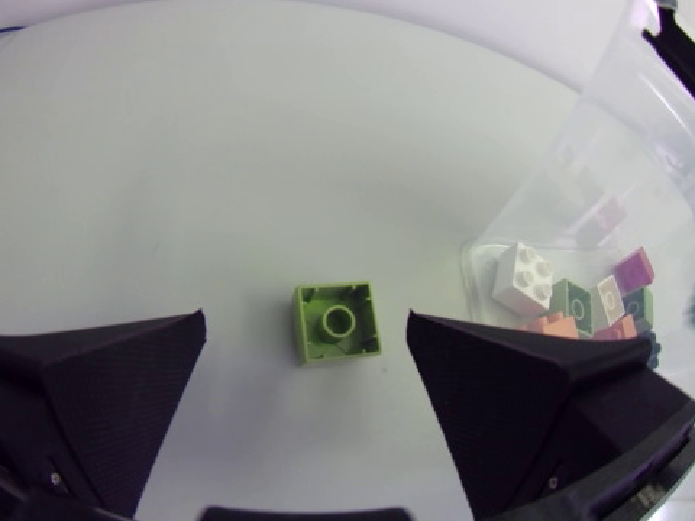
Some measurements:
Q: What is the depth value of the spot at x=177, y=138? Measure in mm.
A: 169 mm
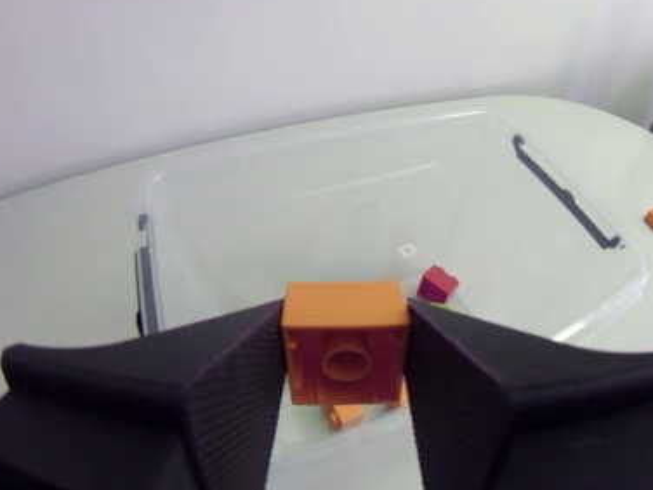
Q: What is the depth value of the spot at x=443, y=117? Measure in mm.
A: 276 mm
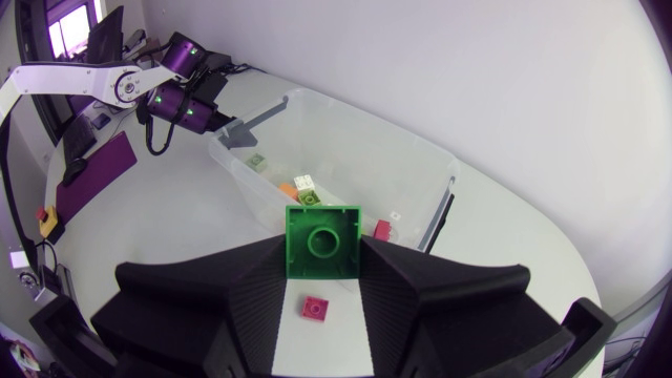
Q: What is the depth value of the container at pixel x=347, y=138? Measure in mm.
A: 366 mm
